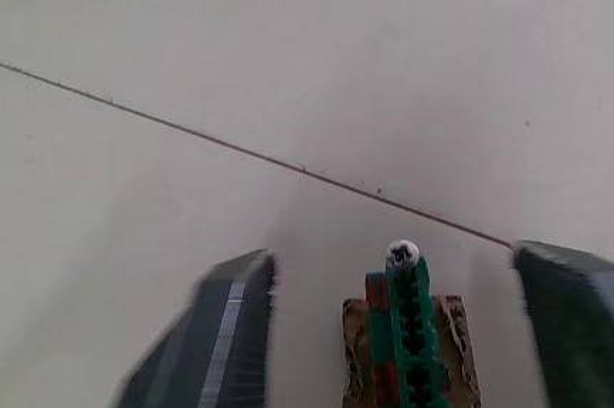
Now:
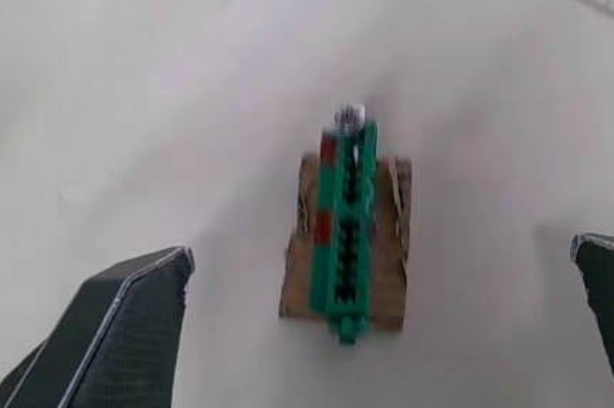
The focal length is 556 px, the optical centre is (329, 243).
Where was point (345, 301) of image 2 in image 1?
moved
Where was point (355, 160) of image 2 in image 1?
moved
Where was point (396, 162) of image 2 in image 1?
moved
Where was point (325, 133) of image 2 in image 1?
moved
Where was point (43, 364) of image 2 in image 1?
on the gripper
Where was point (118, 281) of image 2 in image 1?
on the gripper
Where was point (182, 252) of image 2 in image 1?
on the gripper
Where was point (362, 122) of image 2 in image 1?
moved
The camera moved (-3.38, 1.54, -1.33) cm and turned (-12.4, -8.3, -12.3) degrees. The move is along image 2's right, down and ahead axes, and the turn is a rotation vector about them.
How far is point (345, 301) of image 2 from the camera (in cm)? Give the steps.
In image 1: it moved, so can't triangulate
Depth by eye ≈ 11.6 cm
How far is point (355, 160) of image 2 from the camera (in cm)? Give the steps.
In image 1: it moved, so can't triangulate
Depth by eye ≈ 12.5 cm
